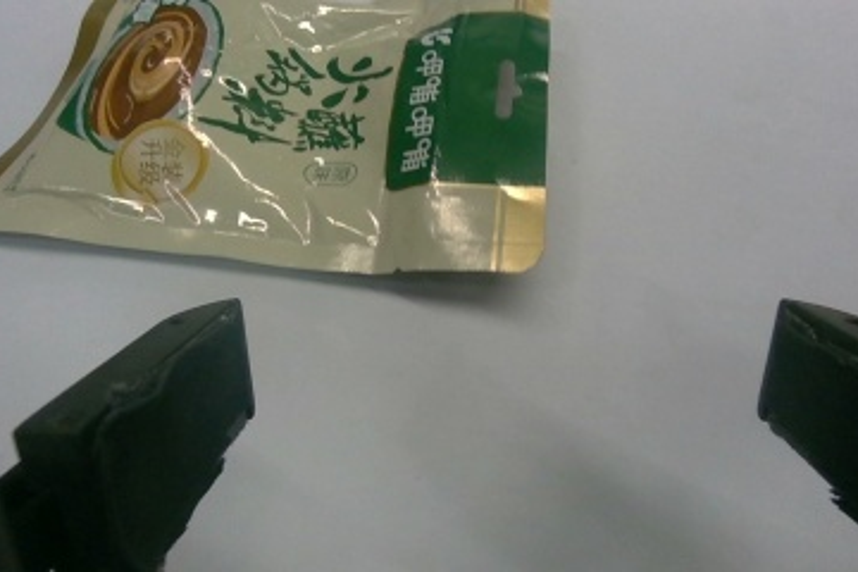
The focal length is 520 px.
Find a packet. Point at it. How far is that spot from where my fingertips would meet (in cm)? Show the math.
Where the fingertips would meet: pixel (500, 315), depth ≈ 11.2 cm
Packet: pixel (301, 134), depth ≈ 17.7 cm
Forward = object depth - fingertip depth = 17.7 - 11.2 = 6.5 cm
Right of the fingertips ≈ -6.3 cm
Down from the fingertips ≈ -5.8 cm
Distance = √(forward² + right² + down²) = √(6.5² + (-6.3)² + (-5.8)²) = 10.8 cm
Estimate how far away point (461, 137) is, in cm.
15.8
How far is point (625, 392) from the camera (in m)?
0.151
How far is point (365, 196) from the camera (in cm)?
16.4
